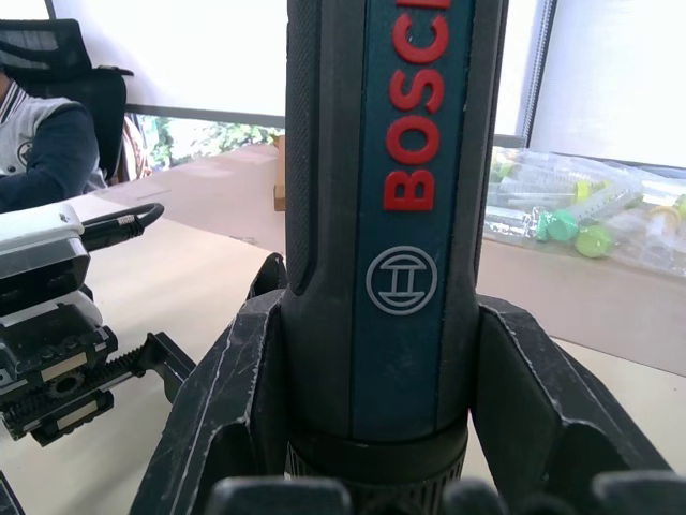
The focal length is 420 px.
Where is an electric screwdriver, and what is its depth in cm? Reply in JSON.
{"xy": [391, 91], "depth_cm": 5.9}
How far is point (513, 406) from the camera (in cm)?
6.7
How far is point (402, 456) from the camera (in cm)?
7.5
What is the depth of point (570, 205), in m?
0.46
